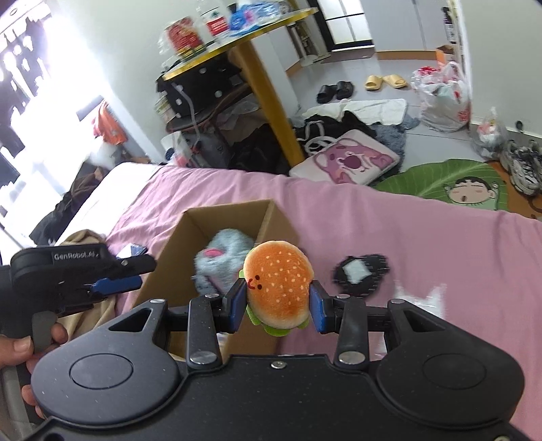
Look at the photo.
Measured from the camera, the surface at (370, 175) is 889 mm away.
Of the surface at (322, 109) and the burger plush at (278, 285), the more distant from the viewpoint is the surface at (322, 109).
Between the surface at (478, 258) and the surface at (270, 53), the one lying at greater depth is the surface at (270, 53).
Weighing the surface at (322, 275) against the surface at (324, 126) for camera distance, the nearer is the surface at (322, 275).
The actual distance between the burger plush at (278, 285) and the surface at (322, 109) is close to 1566 mm.
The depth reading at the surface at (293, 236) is 304 mm.
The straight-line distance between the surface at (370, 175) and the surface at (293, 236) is 699 mm.
